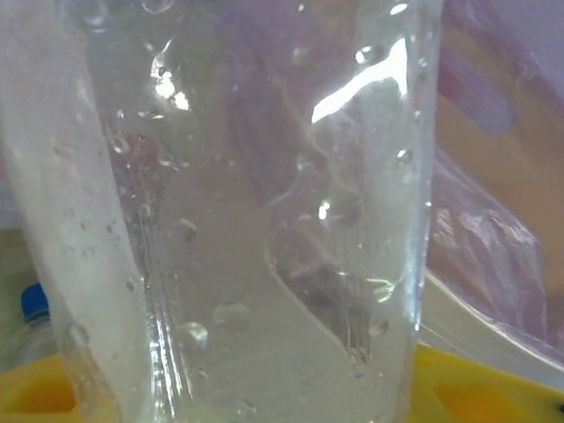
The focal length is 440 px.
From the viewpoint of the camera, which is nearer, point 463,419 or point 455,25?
point 463,419

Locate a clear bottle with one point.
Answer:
(235, 203)

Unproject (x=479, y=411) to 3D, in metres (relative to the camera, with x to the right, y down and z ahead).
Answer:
(0.031, 0.032, 0.074)

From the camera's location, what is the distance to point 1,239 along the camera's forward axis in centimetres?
35.9

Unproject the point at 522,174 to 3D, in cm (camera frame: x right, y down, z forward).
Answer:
(17.3, -2.7, 32.5)

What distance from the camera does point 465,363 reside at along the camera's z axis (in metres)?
0.079

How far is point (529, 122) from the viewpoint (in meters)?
0.317

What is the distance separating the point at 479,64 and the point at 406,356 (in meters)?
0.295

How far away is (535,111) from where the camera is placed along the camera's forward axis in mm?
313

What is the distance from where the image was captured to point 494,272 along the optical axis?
140 millimetres

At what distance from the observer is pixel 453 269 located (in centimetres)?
13.5

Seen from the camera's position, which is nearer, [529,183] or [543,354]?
[543,354]

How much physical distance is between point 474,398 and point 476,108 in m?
0.303

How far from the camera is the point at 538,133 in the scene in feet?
1.030

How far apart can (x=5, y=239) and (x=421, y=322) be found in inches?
13.91

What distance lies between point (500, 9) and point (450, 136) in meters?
0.382

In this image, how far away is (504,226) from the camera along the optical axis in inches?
5.47

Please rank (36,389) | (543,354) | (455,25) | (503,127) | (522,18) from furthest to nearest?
1. (522,18)
2. (503,127)
3. (455,25)
4. (543,354)
5. (36,389)
